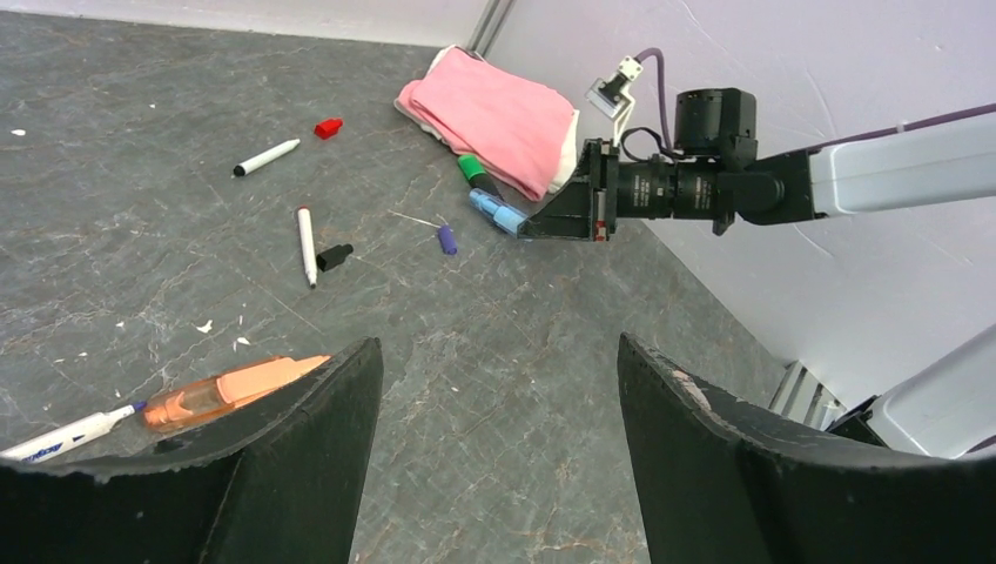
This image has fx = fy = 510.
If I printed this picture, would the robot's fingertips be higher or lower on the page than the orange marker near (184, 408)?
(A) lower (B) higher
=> B
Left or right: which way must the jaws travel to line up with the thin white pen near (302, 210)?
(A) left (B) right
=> A
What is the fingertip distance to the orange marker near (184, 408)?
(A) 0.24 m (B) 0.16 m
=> A
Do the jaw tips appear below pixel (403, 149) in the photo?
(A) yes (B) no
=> A
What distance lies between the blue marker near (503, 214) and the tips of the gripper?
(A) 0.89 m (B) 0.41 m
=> B
